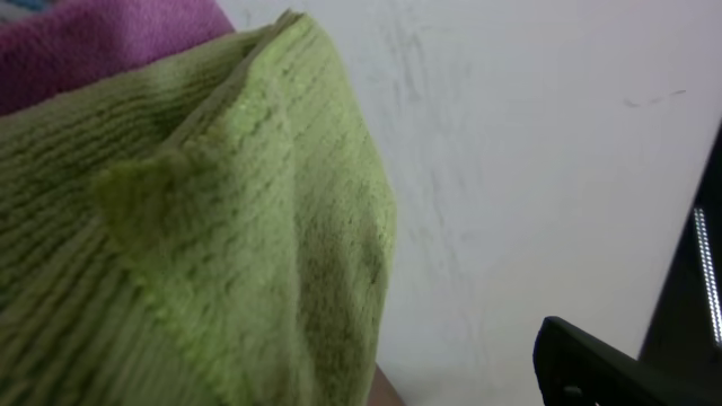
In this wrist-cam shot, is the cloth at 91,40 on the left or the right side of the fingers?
left

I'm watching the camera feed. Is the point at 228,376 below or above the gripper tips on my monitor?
below

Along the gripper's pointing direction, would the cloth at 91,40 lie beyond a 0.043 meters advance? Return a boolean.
false

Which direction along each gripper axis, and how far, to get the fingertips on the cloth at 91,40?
0.068 meters left, 0.069 meters up and 0.030 meters forward

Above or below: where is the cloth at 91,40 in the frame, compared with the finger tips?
above

